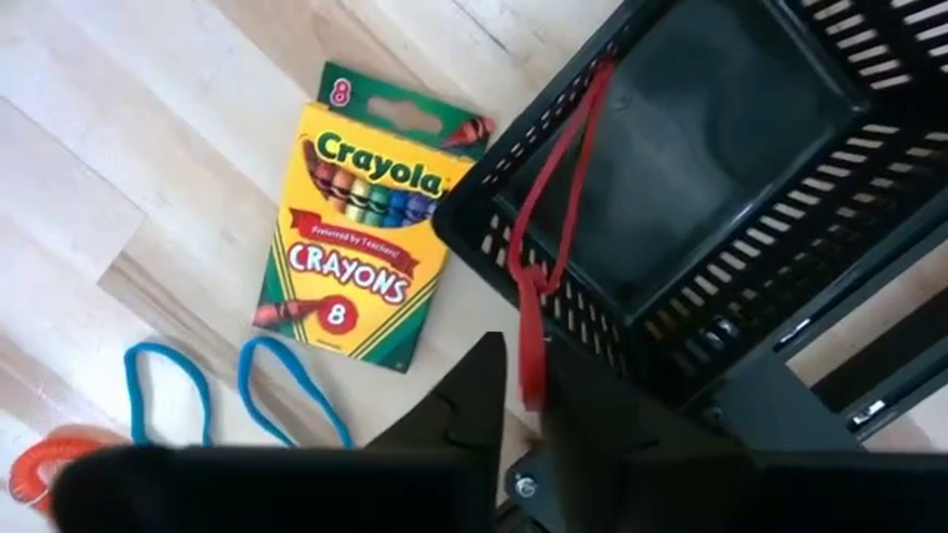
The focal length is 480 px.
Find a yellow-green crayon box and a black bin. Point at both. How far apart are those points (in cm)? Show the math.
Yellow-green crayon box: pixel (379, 160), depth ~ 19.0 cm
Black bin: pixel (765, 190), depth ~ 19.6 cm
Offset across the image ~ 15.7 cm
Depth offset = 19.6 - 19.0 = 0.6 cm
Distance = sqrt(offset across the image**2 + depth offset**2) = sqrt(15.7**2 + 0.6**2) = 15.7 cm
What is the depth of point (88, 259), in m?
0.21
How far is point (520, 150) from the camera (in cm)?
15.9
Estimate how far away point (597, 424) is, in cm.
6.7
